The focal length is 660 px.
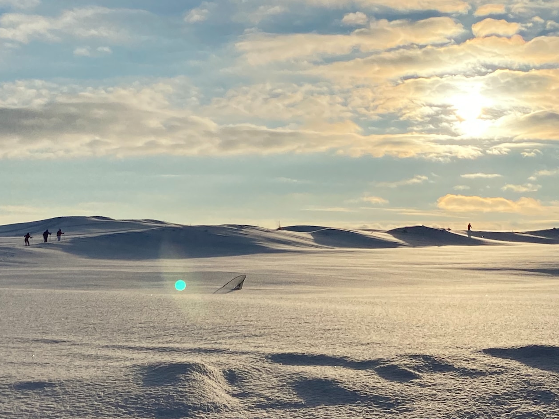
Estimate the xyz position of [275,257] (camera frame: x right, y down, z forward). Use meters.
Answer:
(-0.14, 2.12, 28.82)

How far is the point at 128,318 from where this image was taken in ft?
28.6

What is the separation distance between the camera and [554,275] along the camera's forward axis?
18166 mm

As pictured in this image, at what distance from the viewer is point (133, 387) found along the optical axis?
5112 millimetres

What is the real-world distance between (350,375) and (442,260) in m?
21.1

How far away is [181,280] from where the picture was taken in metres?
16.1

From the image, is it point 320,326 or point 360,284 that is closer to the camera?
point 320,326

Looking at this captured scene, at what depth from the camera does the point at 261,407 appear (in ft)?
15.7

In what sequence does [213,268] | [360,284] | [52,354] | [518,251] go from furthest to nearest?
[518,251]
[213,268]
[360,284]
[52,354]

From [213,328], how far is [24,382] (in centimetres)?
264

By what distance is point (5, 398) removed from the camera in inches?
197

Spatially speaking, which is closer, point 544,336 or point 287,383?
point 287,383

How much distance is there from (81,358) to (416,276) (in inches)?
500

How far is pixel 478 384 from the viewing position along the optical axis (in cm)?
499

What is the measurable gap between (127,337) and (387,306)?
3950mm

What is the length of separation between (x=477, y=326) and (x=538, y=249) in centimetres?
2628

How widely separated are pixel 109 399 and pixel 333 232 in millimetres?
41885

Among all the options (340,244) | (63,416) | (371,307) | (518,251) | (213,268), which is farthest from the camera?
(340,244)

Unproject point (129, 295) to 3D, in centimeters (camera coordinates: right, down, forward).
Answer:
(-264, 151, 1181)

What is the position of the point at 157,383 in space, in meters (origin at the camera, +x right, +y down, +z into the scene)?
(-0.94, 1.35, 5.16)

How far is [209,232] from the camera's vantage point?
3793 cm

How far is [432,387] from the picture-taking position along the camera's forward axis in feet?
16.4

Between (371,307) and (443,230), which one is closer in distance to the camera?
(371,307)
